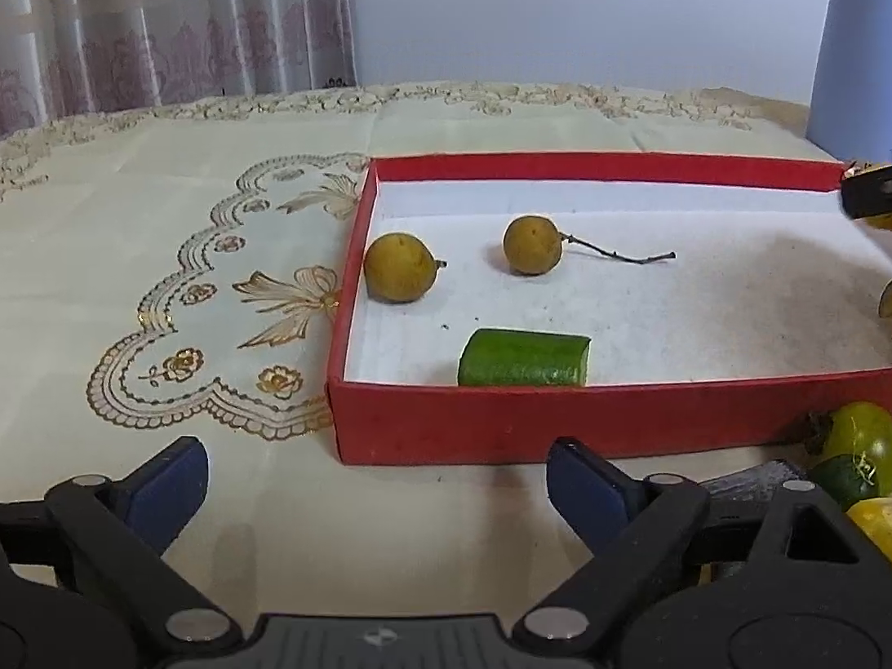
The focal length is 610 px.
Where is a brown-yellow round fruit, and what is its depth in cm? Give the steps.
Location: (399, 262)
Endpoints: (371, 296), (423, 243)
Apparent span = √((423 - 371)² + (296 - 243)²) = 74 px
Physical span ≈ 3.1 cm
Depth = focal length · physical span / apparent span = 610 · 3.1 / 74 = 25.6 cm
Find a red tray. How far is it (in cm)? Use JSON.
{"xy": [381, 424], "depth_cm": 17.5}
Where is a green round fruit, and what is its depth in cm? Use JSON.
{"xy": [862, 431], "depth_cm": 13.7}
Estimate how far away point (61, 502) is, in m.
0.086
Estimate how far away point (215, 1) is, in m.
1.027
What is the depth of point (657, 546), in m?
0.075
